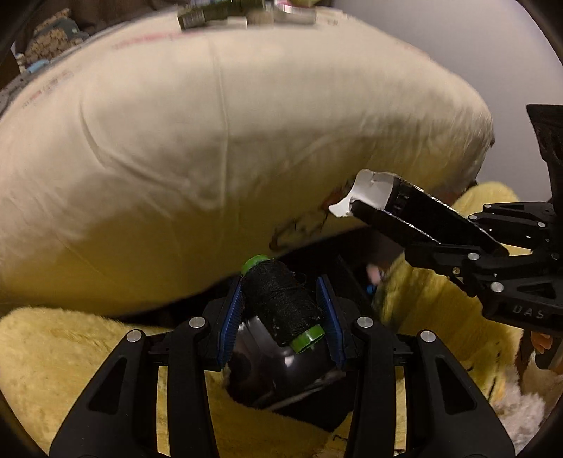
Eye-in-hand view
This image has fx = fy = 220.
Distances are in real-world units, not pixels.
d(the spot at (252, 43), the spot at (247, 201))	5 inches
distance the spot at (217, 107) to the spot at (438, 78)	13 inches
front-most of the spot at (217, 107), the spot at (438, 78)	The spot at (217, 107)
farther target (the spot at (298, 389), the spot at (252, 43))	The spot at (298, 389)
